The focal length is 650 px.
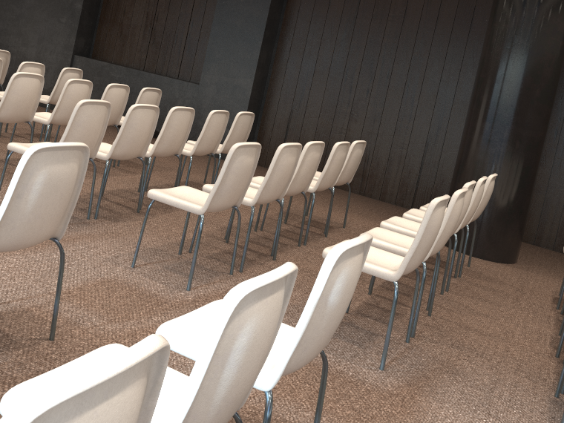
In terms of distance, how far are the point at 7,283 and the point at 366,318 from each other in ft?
6.79

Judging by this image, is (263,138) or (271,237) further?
(263,138)

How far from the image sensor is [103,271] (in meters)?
3.86

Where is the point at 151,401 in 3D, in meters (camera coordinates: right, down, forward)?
(-0.22, 0.31, 1.15)

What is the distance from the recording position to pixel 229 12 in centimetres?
885

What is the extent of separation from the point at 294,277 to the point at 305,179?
11.1 ft

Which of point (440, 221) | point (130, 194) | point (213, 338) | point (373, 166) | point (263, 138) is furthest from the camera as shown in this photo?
point (263, 138)

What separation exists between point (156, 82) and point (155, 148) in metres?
4.41

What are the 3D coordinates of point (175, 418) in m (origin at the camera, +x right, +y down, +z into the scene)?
(-0.22, 0.41, 1.40)

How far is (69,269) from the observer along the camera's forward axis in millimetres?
3775

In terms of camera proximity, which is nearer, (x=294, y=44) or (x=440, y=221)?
(x=440, y=221)

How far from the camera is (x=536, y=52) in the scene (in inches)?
242

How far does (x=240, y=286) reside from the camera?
1.39 metres

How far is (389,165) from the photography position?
860cm

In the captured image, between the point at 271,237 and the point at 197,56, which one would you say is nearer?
the point at 271,237

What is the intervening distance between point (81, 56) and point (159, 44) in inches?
55.2

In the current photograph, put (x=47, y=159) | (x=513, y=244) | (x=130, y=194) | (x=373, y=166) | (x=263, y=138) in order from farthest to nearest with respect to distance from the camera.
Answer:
(x=263, y=138) > (x=373, y=166) > (x=513, y=244) > (x=130, y=194) > (x=47, y=159)

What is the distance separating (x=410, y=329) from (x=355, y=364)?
0.57m

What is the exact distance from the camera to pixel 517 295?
5514mm

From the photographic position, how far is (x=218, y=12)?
892 cm

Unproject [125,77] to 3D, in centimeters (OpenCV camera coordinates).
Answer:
(-240, -203, 971)

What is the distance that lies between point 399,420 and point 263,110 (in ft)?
22.0

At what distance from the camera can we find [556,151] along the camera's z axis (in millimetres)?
7810
